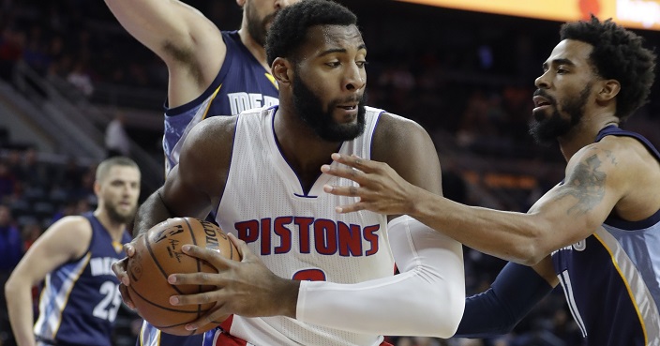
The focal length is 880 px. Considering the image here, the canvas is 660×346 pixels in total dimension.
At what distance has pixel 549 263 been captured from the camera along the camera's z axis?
3916mm

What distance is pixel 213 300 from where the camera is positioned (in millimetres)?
2652

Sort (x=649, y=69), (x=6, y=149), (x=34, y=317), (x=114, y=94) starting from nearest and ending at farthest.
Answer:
(x=649, y=69) < (x=34, y=317) < (x=6, y=149) < (x=114, y=94)

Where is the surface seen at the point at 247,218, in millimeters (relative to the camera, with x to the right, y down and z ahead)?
(-297, 163, 3189)

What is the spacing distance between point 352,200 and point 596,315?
1.14 meters

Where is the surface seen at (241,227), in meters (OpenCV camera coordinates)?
(-0.32, 0.20, 3.19)

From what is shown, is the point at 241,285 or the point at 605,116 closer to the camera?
the point at 241,285

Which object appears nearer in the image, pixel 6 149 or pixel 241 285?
pixel 241 285

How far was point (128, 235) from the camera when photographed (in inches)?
258

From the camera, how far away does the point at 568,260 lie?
143 inches

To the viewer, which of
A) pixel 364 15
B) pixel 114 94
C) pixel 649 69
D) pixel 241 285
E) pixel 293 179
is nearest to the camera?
pixel 241 285

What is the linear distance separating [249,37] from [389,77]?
15052mm

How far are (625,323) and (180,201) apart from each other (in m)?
1.77

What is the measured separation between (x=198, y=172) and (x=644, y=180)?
1.68m

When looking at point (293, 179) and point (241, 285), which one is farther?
point (293, 179)

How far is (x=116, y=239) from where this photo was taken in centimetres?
634

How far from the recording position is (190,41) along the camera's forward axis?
3.96 metres

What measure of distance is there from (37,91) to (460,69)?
401 inches

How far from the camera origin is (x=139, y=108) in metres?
16.2

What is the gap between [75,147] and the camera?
14.1 meters

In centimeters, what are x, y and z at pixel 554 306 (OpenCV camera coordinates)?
(330, 196, 1297)

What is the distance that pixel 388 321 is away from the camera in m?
2.81

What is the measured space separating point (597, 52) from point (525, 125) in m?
15.6
